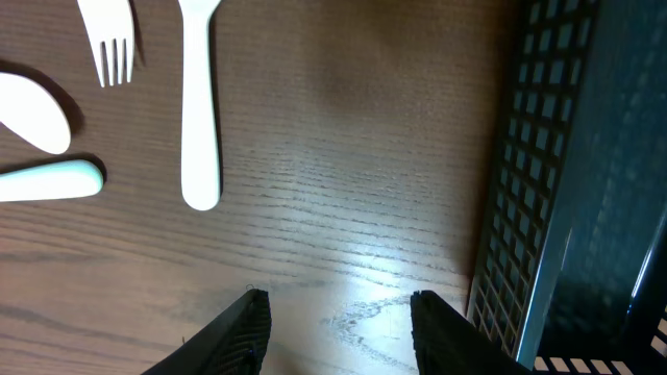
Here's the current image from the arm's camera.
Input: In terms of depth, which comes first from the camera: the spot at (34, 68) or the spot at (409, 355)?
Output: the spot at (34, 68)
Input: The spot at (539, 311) — depth? [m]
Output: 0.120m
Input: Along the viewing direction, how far away is the spot at (3, 88)? [m]
Output: 0.179m
Input: Work out how far the spot at (173, 200) is from the spot at (539, 311). [m]
Output: 0.196m
Input: Tell me which of the spot at (173, 200) and the spot at (67, 331) sits nearer to the lens.
Output: the spot at (173, 200)
Input: how far between the spot at (409, 355) and the spot at (67, 331)
[m]
Output: 0.248m
Input: Measure the straight-line distance from the spot at (3, 88) to the spot at (142, 281). [m]
Output: 0.134m
Input: 0.3m — is the spot at (142, 281) closer than that to the camera?
Output: yep
